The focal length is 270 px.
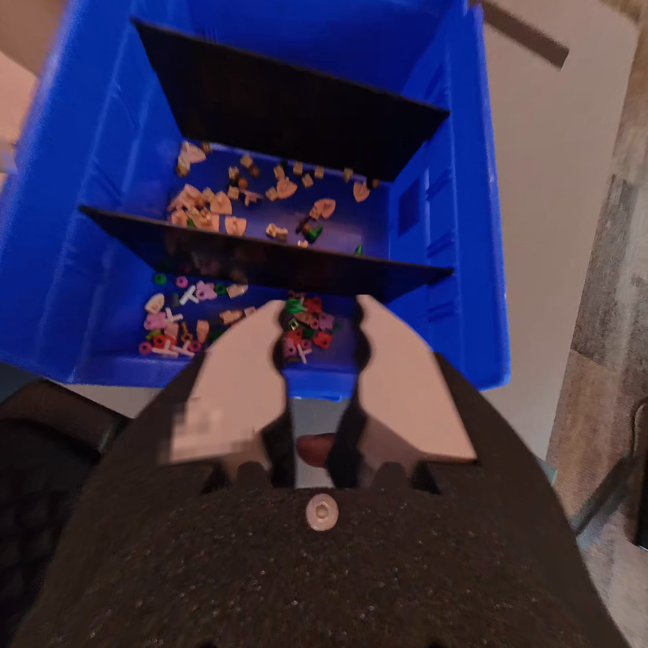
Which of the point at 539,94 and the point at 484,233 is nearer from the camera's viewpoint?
the point at 484,233

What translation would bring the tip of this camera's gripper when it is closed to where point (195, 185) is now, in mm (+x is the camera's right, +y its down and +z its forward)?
(-100, -99, 71)

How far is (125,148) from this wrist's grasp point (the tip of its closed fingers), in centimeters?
14.1

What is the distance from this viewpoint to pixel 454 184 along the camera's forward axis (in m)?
0.173

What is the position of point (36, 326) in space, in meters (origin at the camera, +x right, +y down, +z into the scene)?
(-0.116, 0.001, 0.110)

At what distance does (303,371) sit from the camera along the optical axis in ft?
0.519

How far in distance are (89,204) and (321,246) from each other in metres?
0.148

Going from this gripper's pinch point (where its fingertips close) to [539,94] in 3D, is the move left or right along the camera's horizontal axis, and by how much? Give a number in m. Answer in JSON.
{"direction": "right", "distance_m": 0.262}

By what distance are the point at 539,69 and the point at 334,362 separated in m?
0.455

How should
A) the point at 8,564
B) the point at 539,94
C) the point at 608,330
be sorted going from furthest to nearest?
1. the point at 608,330
2. the point at 539,94
3. the point at 8,564

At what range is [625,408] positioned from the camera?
107.9 cm

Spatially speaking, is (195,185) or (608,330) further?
(608,330)

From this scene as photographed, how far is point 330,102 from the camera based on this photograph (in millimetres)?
183

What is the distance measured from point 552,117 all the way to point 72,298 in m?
0.496

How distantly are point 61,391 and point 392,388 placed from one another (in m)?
0.225

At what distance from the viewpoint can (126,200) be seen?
0.156 m

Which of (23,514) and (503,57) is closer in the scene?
(23,514)

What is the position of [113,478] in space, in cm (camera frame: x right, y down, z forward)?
(-4.5, 3.3, 5.8)

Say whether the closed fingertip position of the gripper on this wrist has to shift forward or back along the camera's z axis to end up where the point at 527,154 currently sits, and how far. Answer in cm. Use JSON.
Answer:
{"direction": "forward", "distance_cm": 16.1}

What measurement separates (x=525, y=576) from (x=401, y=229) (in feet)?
0.722

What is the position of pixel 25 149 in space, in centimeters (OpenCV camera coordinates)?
(-11.0, -6.4, 10.1)

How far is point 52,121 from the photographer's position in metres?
0.109

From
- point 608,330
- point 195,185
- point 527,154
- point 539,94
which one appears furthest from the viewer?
point 608,330

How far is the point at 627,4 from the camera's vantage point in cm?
168.9

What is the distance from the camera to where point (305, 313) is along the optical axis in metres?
0.211

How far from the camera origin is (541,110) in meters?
0.324

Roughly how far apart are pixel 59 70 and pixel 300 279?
14.1 centimetres
